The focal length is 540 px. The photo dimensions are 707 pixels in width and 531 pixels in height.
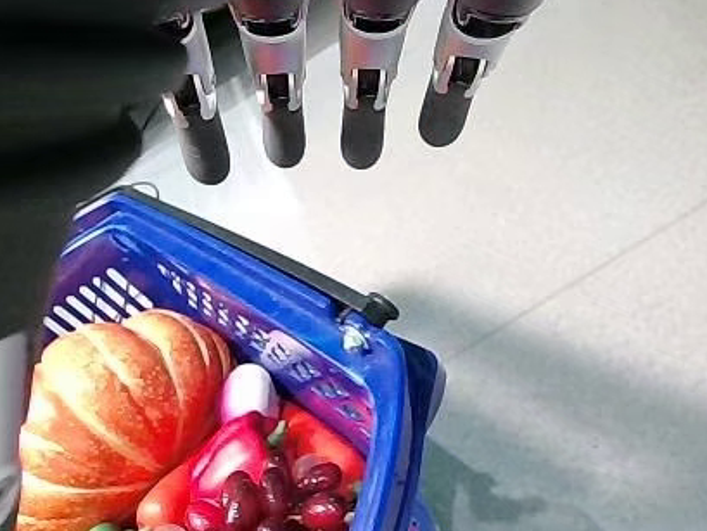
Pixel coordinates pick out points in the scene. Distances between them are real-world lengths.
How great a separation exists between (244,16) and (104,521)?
1.245 ft

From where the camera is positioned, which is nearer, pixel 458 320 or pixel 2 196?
pixel 2 196

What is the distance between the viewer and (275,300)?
314 mm

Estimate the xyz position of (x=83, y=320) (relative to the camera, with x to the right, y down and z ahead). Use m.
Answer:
(-0.253, 0.051, 0.501)

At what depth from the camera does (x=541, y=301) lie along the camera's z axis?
2.601ft

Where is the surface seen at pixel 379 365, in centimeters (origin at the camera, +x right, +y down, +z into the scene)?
(1.2, 4.7, 25.8)

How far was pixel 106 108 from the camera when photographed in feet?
0.203

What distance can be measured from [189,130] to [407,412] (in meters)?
0.150

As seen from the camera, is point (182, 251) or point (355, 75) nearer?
point (355, 75)

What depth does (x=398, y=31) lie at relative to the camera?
14.6cm

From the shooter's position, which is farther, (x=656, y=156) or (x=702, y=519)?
(x=656, y=156)

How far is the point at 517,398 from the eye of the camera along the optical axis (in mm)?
704

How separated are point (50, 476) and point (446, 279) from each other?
643mm

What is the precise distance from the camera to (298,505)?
32.6 centimetres

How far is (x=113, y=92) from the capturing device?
6.1 centimetres

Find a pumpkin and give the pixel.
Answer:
(111,415)

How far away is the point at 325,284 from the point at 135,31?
0.239m

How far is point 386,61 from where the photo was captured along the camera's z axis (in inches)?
6.17
